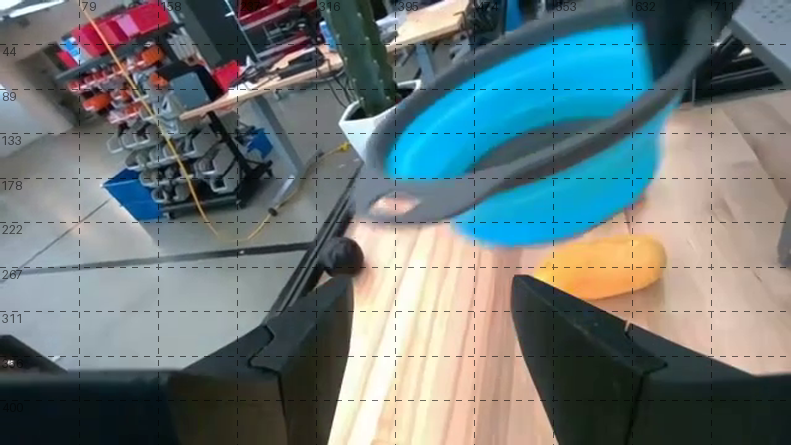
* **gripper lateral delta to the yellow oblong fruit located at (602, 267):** Right 171 mm.
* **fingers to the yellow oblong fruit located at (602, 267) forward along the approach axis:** 225 mm.
